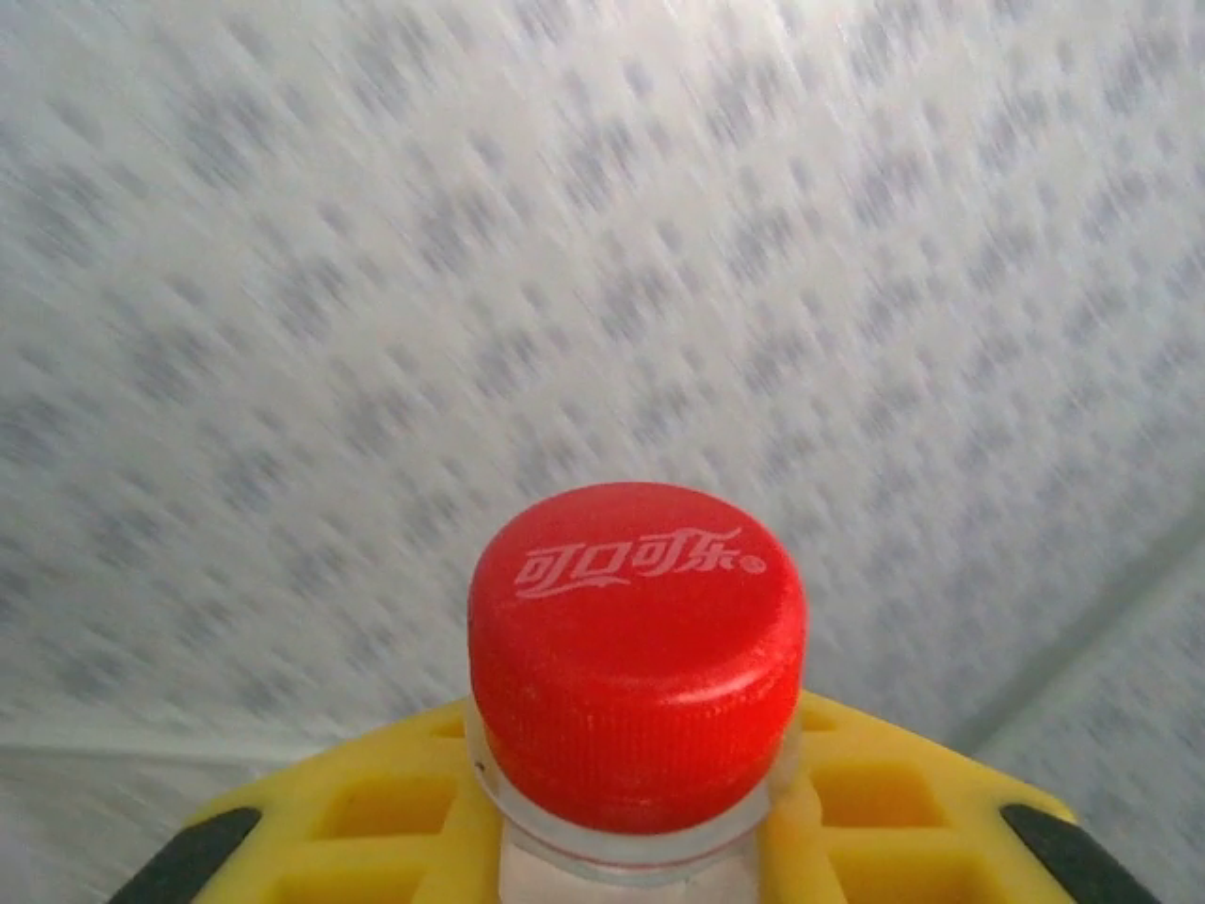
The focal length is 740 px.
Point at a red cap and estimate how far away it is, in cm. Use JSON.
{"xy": [637, 626], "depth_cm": 6.0}
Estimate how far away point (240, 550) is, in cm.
48.5
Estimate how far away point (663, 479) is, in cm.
54.4
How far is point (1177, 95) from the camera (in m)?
0.474
